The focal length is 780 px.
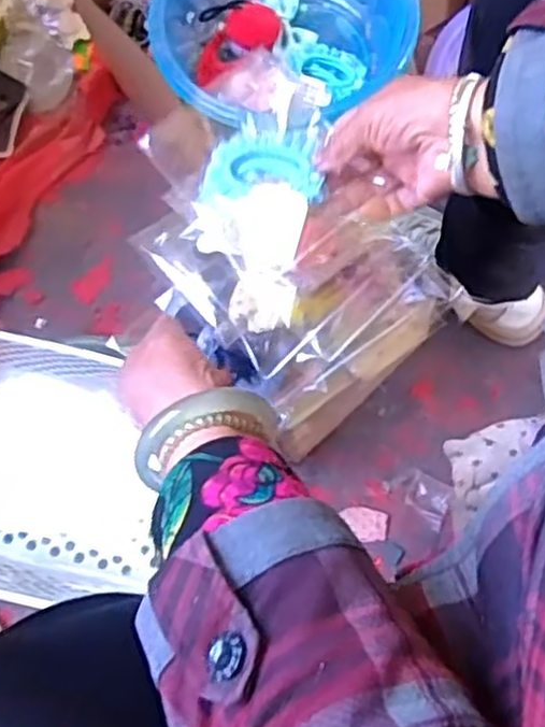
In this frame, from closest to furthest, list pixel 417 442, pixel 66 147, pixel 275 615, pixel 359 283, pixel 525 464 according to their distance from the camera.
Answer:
pixel 275 615 < pixel 525 464 < pixel 359 283 < pixel 417 442 < pixel 66 147

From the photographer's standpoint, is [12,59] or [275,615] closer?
[275,615]

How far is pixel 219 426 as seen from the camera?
0.398 meters

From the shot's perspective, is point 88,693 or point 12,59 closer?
point 88,693

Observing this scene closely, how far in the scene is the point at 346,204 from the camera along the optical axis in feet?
1.645

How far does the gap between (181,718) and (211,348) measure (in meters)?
0.291

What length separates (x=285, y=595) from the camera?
0.328 m

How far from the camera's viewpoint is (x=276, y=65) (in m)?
0.687

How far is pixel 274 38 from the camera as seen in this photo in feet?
2.306

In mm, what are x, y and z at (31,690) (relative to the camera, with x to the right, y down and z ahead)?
(-105, 144, 383)

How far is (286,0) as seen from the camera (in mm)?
726

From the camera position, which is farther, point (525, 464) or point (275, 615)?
point (525, 464)

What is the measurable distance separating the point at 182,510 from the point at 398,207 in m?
0.245

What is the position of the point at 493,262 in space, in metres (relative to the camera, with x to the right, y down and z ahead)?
(0.206, -0.094, 0.698)

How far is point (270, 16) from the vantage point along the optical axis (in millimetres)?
706

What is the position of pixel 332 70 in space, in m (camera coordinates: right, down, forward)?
(0.056, -0.270, 0.693)

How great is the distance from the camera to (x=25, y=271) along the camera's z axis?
90.9cm

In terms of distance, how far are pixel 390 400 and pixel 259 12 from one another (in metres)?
0.405

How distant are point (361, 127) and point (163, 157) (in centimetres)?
16.1

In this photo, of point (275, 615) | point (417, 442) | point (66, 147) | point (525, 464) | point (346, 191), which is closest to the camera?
point (275, 615)

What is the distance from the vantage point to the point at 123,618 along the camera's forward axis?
1.395ft

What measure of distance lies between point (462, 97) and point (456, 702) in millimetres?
288

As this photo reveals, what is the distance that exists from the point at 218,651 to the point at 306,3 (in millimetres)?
628
